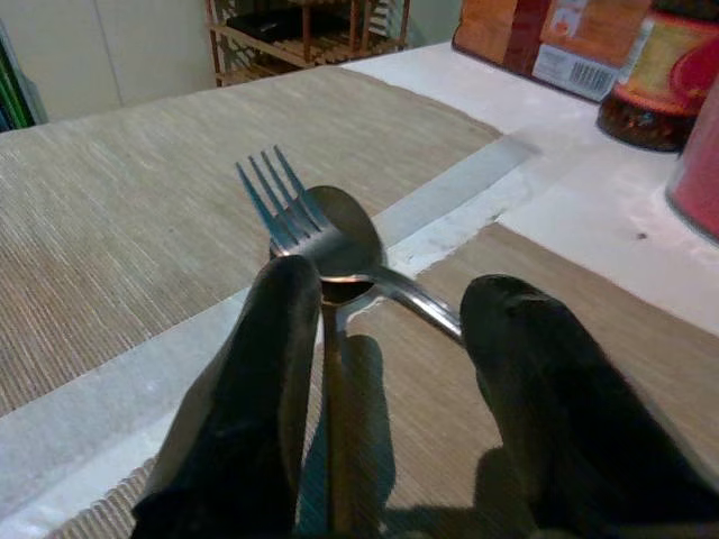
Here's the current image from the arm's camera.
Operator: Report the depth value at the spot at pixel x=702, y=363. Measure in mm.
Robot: 142
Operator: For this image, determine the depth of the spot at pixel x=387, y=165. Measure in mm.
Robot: 223
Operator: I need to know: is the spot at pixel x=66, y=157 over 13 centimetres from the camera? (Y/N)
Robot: Y
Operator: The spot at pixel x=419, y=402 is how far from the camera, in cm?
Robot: 12.0
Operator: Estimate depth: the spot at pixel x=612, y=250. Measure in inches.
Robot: 7.4
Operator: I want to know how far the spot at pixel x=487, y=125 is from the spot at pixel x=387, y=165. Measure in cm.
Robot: 9.1
